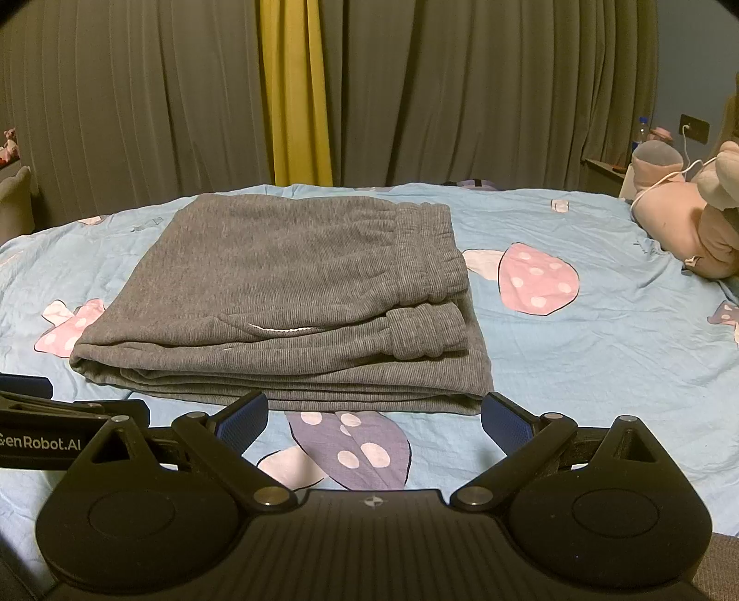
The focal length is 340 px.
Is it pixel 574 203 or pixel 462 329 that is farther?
pixel 574 203

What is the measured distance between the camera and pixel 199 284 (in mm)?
277

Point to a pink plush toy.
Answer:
(683, 227)

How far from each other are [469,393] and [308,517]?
169mm

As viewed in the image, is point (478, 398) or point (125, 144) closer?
point (478, 398)

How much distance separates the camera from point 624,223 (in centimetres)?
47.4

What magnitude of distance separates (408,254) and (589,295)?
0.22 m

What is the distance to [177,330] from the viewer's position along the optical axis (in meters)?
0.20

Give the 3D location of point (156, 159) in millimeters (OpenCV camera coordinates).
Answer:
(-853, -595, 1024)

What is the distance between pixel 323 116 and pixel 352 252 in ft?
3.20

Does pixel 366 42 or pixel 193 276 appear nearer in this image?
pixel 193 276

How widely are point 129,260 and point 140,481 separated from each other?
0.44 m

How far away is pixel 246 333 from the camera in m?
0.20

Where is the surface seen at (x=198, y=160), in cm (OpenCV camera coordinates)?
(-66.3, -56.8, 105.6)

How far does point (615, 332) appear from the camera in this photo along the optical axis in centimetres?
26.7

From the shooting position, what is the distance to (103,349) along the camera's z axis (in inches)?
7.74

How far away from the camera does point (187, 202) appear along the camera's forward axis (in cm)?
52.8

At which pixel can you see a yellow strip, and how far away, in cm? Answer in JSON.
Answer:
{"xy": [295, 93], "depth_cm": 94.8}

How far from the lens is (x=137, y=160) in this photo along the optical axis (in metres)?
1.01
